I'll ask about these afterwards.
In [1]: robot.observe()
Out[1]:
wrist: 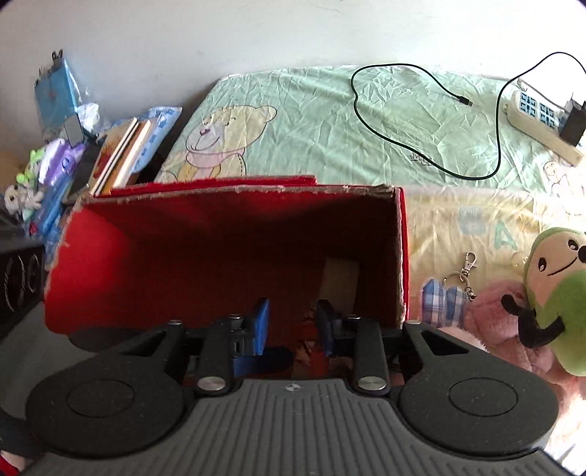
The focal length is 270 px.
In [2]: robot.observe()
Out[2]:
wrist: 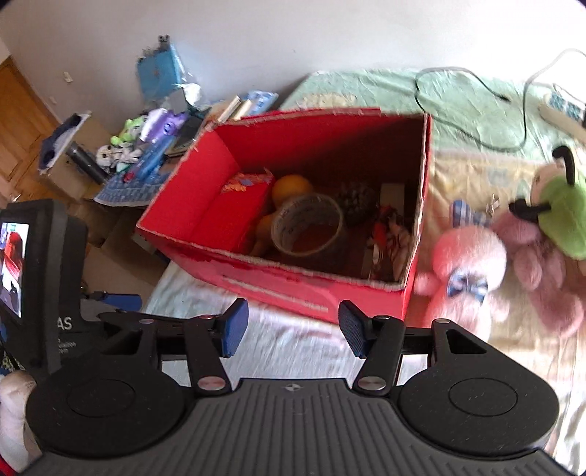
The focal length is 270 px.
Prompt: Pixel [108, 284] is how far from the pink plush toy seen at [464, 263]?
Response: The 3D distance between the pink plush toy seen at [464, 263] and pixel [108, 284] comes to 1.98m.

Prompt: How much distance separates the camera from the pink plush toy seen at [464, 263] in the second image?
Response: The pink plush toy seen at [464, 263] in the second image sits 0.20m from the camera.

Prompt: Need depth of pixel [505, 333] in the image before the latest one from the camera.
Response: The distance between the lens and pixel [505, 333] in the image before the latest one is 0.17m.

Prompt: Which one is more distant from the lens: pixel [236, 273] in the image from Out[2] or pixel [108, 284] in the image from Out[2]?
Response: Between pixel [236, 273] in the image from Out[2] and pixel [108, 284] in the image from Out[2], the more distant from the lens is pixel [108, 284] in the image from Out[2].

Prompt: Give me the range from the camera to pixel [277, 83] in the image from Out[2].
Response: In camera coordinates, pixel [277, 83] in the image from Out[2] has a depth of 0.73m.

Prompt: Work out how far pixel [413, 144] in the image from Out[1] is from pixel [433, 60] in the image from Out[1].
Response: The straight-line distance between pixel [413, 144] in the image from Out[1] and pixel [433, 60] in the image from Out[1] is 0.23m.

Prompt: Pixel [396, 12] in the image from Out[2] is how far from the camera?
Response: The camera is separated from pixel [396, 12] in the image from Out[2] by 0.42m.

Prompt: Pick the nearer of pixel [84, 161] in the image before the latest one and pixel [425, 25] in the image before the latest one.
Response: Of pixel [84, 161] in the image before the latest one and pixel [425, 25] in the image before the latest one, the camera is closer to pixel [425, 25] in the image before the latest one.

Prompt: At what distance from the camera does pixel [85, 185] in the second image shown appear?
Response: From the lens, pixel [85, 185] in the second image shown is about 0.92m away.

